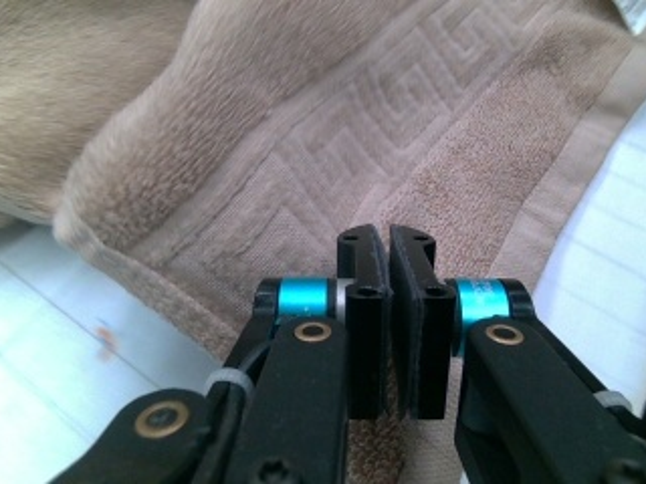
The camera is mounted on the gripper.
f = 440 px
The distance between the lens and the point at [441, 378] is 8.1 cm.
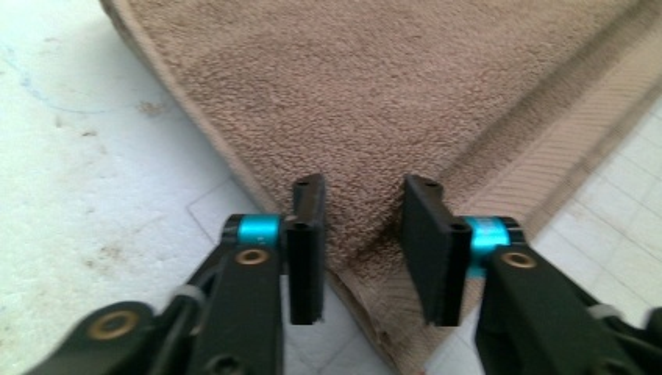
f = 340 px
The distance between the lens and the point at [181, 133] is 13.8 cm.
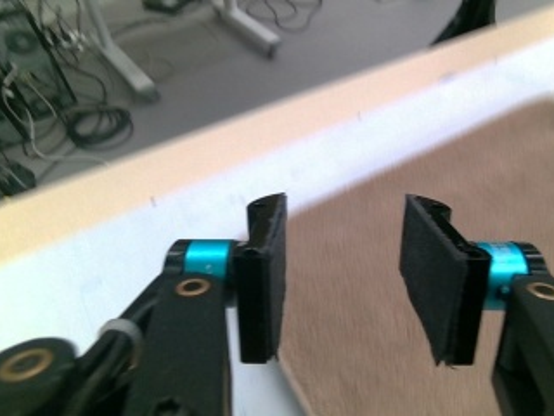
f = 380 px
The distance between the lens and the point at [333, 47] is 151.1 cm.
